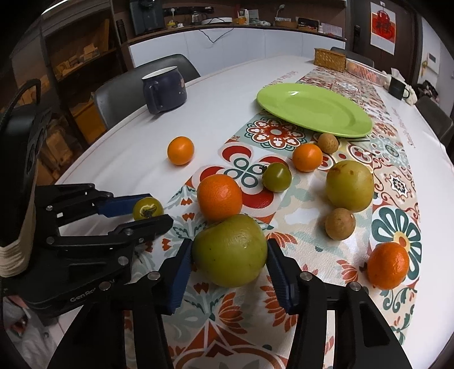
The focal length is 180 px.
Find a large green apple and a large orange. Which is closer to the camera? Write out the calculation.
Large green apple: at (229, 250), depth ≈ 9.3 cm
Large orange: at (220, 196), depth ≈ 12.8 cm
Comparison: 9.3 < 12.8
Closer to the camera: large green apple
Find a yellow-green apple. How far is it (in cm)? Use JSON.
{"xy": [349, 186], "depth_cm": 11.7}
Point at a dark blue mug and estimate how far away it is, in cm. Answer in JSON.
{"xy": [165, 89], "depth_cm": 27.4}
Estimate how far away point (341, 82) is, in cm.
42.4
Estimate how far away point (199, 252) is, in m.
0.100
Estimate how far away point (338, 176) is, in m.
0.125
